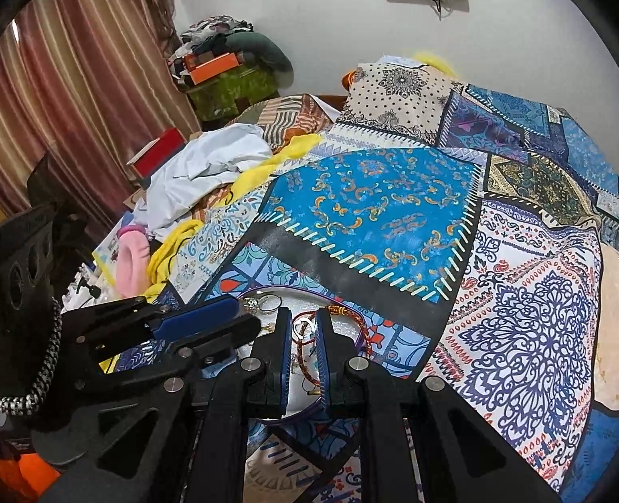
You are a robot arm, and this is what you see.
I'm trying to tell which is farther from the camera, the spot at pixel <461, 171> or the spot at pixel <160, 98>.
the spot at pixel <160, 98>
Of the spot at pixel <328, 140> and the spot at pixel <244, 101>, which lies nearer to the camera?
the spot at pixel <328, 140>
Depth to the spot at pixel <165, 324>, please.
about 0.12 meters
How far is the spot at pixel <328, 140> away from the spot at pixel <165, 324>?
about 0.46 meters
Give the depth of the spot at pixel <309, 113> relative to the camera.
about 0.83 meters
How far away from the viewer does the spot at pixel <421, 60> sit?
about 0.89 meters
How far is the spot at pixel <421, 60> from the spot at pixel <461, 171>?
about 1.11 meters
